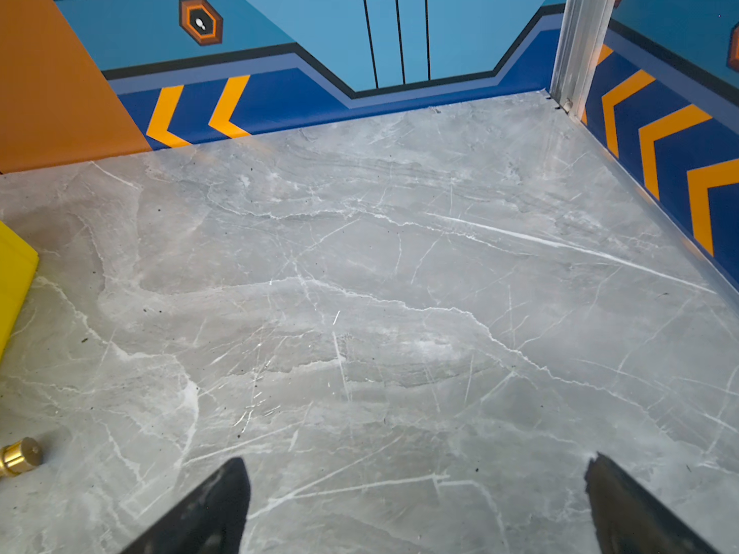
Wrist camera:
The brass-coloured knob @ [18, 459] has a depth from the camera of 19.7 centimetres.
The left-right offset of the brass-coloured knob @ [18, 459] with respect to the end effector is 22.9 centimetres left.
